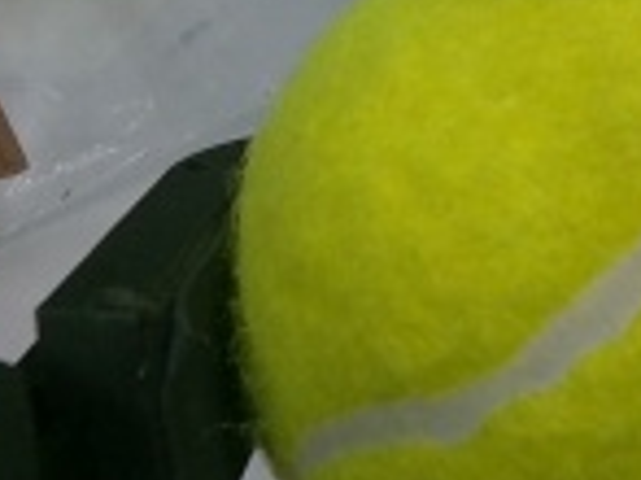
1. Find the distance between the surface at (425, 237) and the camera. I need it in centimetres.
6.3
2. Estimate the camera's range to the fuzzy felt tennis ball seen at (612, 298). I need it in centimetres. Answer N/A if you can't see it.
5.9
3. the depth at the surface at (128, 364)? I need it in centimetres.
7.2
